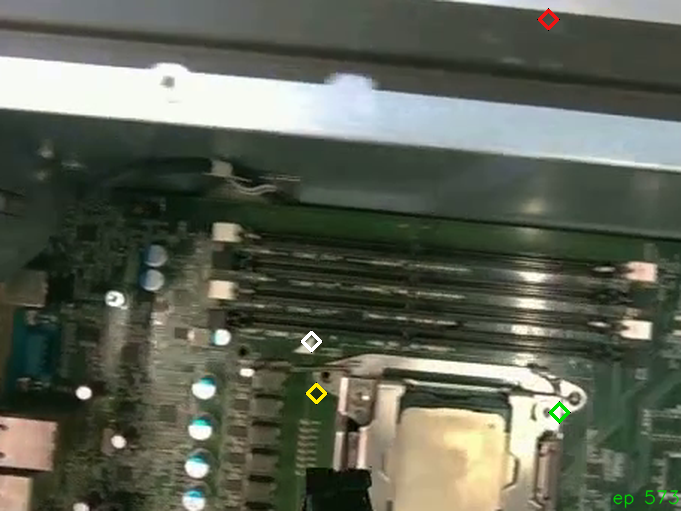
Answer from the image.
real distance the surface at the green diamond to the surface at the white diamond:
0.10 m.
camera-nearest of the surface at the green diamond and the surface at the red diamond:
The surface at the red diamond.
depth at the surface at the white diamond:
0.22 m.
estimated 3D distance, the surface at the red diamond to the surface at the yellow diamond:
0.17 m.
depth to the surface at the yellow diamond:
0.22 m.
